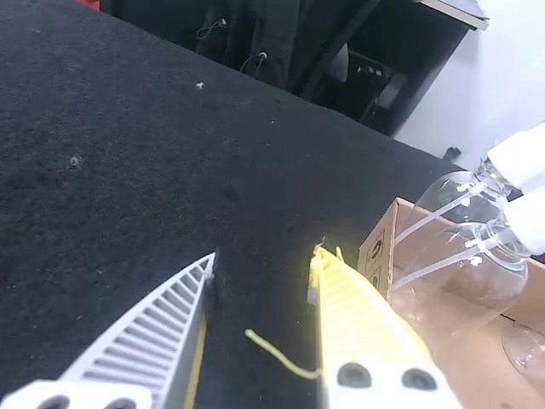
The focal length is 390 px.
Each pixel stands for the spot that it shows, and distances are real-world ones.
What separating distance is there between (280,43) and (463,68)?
0.959 m

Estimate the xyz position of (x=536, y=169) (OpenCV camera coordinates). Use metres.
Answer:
(0.114, -0.012, 0.162)

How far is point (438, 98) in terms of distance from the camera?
51.96 inches

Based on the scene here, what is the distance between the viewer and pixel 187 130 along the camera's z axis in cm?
29.8

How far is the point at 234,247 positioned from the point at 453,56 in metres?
1.277

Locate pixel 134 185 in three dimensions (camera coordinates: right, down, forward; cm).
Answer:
(-8.1, -0.9, 24.6)

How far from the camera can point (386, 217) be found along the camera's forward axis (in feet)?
0.797

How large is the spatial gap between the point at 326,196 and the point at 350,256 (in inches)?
2.16

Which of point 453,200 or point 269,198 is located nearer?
point 453,200

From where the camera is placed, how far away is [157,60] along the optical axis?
35.1 cm

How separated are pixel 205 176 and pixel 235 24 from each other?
1.114ft

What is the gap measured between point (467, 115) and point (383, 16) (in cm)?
43.8

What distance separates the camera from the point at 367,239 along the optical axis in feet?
0.861

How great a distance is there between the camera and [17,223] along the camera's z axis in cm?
20.3

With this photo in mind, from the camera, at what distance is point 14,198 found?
21.3 cm

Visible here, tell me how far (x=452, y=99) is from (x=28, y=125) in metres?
1.345

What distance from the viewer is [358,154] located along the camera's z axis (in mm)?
358

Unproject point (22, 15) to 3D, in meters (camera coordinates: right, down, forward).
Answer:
(-0.204, -0.156, 0.329)

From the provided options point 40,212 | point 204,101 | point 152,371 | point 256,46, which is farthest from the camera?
point 256,46

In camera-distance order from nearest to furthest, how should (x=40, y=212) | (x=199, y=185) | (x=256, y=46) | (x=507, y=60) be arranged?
(x=40, y=212) < (x=199, y=185) < (x=256, y=46) < (x=507, y=60)

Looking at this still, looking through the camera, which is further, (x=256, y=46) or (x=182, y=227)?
(x=256, y=46)

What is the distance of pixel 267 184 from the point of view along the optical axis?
0.288m
